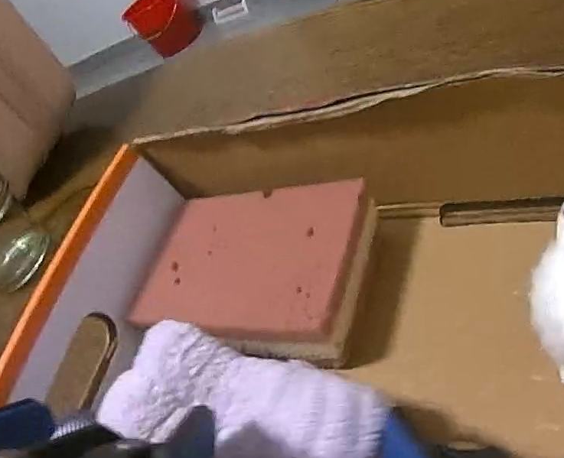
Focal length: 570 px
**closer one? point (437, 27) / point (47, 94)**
point (437, 27)

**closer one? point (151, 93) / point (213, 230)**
point (213, 230)

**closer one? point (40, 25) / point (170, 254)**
point (170, 254)

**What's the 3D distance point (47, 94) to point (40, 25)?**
2971 mm

